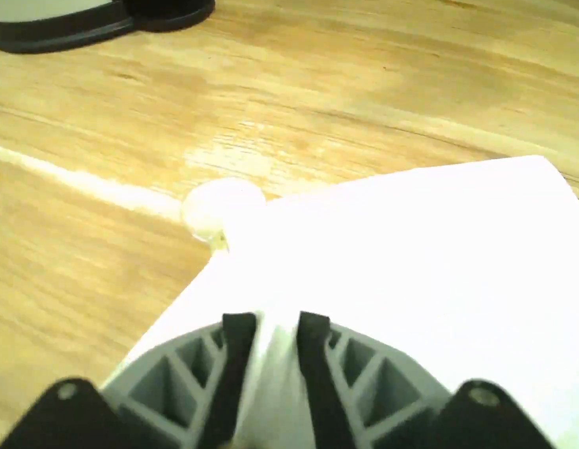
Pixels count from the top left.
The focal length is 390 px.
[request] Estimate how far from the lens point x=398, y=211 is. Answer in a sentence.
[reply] Seen from the camera, point x=398, y=211 lies at a depth of 15.0 cm.
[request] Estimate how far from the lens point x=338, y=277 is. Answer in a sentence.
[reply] Seen from the camera, point x=338, y=277 lies at a depth of 13.4 cm.
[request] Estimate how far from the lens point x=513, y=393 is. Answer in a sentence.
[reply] Seen from the camera, point x=513, y=393 lies at a depth of 11.3 cm.
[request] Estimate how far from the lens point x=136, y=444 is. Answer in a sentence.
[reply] Seen from the camera, point x=136, y=444 lies at a depth of 6.1 cm.
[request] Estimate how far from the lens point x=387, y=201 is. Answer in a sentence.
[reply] Seen from the camera, point x=387, y=201 lies at a depth of 15.4 cm.
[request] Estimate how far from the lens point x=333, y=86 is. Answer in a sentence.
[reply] Seen from the camera, point x=333, y=86 lies at a depth of 19.7 cm.
